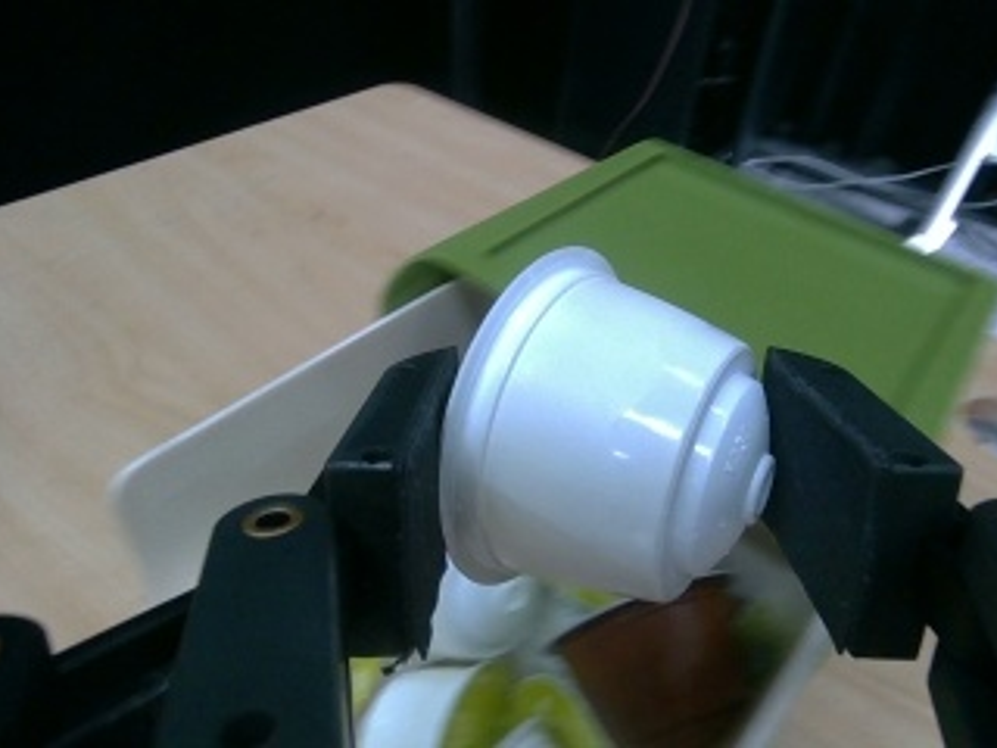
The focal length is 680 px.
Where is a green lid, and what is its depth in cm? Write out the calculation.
Location: (755, 254)
Edges: (492, 217), (981, 330)
Size in pixels = √((981 − 492)² + (330 − 217)²) = 502 px
Actual size ≈ 15.0 cm
Distance from the camera = focal length × actual size / size in pixels = 680 × 15.0 / 502 = 20.3 cm
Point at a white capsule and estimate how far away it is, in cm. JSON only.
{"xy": [599, 425], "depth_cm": 8.5}
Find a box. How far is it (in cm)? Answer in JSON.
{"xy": [253, 437], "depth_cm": 17.5}
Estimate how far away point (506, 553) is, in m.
0.09
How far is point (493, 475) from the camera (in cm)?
8.7
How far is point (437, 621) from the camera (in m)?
0.18
